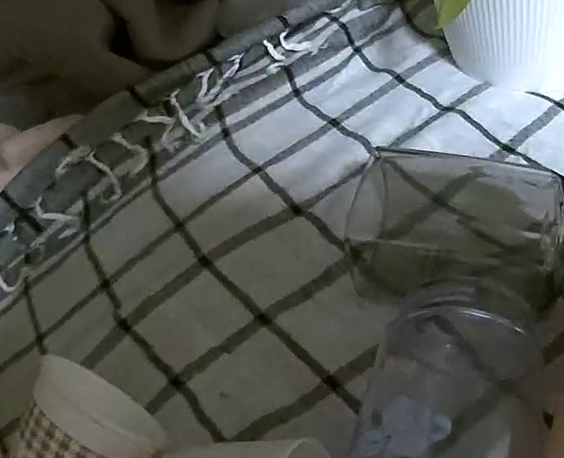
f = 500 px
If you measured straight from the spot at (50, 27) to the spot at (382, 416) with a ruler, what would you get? 31.0 centimetres
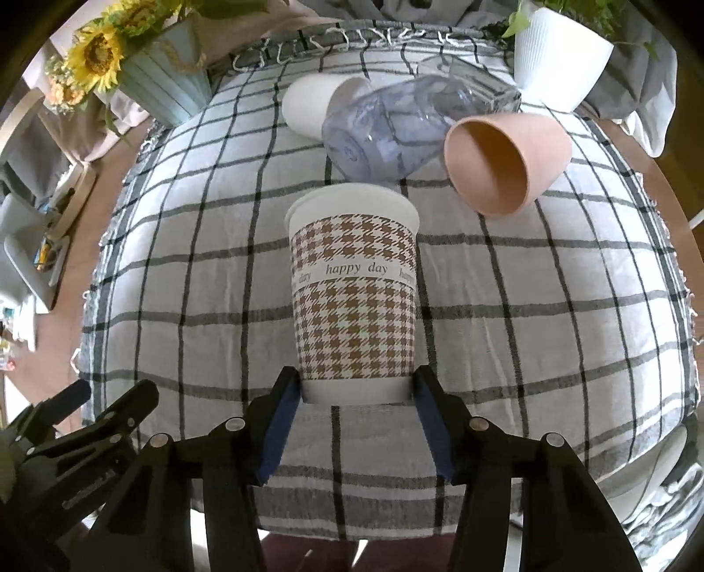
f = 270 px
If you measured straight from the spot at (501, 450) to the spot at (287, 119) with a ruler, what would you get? 26.5 centimetres
